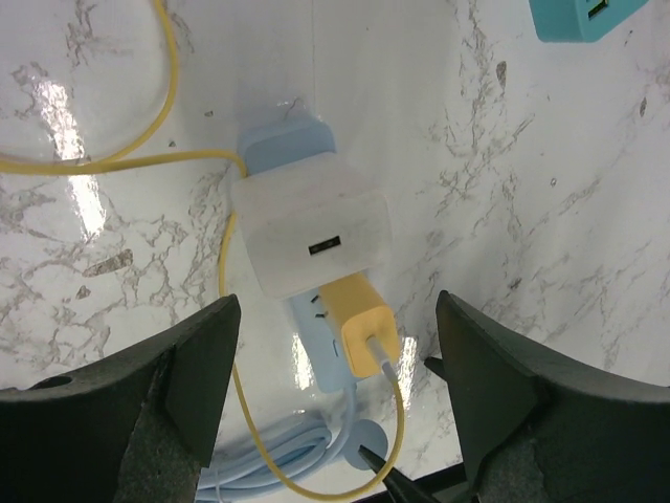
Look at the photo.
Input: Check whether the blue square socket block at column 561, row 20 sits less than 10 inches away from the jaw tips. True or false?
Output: true
